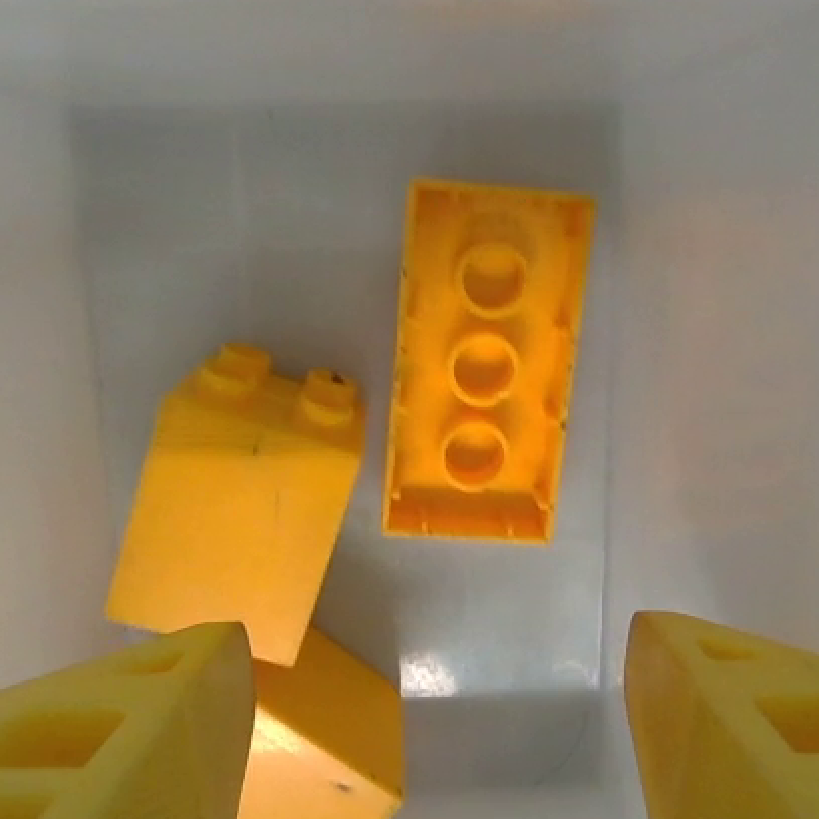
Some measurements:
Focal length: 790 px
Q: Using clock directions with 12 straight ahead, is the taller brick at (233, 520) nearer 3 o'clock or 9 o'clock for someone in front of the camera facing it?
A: 3 o'clock
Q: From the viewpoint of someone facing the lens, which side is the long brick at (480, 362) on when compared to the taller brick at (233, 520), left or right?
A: left
